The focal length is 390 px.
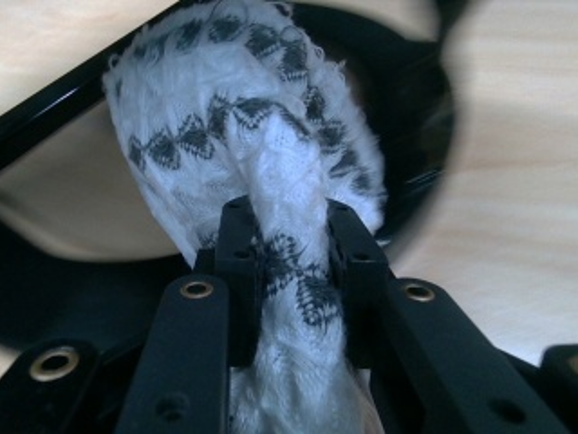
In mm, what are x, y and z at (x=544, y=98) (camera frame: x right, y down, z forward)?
(117, -54, 191)

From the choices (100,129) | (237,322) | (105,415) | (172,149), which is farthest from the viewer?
(100,129)

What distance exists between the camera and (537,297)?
5.02 inches

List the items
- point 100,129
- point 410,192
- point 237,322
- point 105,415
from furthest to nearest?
1. point 100,129
2. point 410,192
3. point 237,322
4. point 105,415

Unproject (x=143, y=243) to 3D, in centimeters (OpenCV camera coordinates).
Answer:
(-6.0, 1.1, 15.6)

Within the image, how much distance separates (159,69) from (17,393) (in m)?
0.10

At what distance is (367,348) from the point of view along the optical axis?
8.2 centimetres

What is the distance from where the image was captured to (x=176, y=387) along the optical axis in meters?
0.05

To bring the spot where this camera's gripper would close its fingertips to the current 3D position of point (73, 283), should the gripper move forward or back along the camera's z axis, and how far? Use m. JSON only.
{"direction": "forward", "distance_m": 0.030}

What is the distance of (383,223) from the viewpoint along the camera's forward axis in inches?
5.76

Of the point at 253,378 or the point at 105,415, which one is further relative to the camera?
the point at 253,378

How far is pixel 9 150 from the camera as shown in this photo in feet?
0.67

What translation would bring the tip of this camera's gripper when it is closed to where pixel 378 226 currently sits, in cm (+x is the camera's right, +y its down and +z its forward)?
(3.1, -0.5, 2.0)

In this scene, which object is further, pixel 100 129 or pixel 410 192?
pixel 100 129

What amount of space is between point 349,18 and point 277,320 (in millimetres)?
188

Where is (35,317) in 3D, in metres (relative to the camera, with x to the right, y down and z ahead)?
(-0.090, 0.036, 0.130)

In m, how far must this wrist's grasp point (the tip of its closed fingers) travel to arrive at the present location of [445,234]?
0.07

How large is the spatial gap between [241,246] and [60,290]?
9.9 centimetres

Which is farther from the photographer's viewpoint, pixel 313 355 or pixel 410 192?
pixel 410 192

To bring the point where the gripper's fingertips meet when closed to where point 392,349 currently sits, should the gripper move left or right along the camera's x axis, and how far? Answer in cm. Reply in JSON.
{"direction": "right", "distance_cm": 2.0}

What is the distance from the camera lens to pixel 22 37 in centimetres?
32.4

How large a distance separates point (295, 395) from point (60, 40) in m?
0.35

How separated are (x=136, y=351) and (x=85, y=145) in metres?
0.17

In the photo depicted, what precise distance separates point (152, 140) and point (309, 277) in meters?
0.07

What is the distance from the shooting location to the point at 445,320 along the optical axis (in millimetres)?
68

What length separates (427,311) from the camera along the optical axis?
70 mm

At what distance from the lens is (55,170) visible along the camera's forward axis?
194 mm
